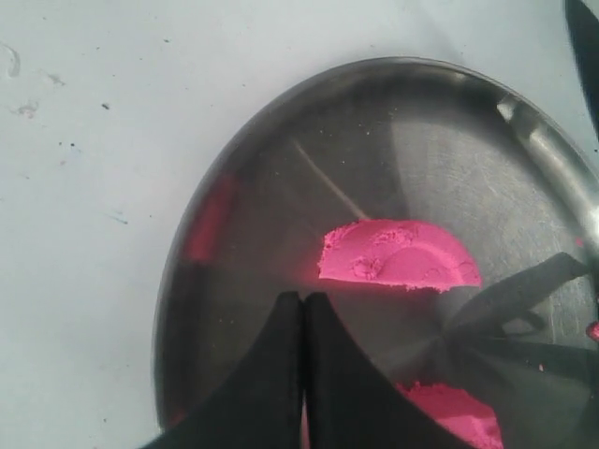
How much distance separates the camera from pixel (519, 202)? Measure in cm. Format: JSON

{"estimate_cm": 24.9}

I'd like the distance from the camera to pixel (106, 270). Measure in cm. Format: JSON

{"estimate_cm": 18.1}

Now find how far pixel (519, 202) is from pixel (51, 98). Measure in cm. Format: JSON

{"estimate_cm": 23.1}

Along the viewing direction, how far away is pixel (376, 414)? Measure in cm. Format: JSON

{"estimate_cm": 6.7}

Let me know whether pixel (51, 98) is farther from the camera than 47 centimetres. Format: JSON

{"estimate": false}

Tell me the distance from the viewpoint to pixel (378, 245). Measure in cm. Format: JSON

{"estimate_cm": 18.7}

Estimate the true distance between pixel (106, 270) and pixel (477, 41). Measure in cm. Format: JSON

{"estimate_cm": 23.7}

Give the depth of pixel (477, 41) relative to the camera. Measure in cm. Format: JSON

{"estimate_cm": 27.4}

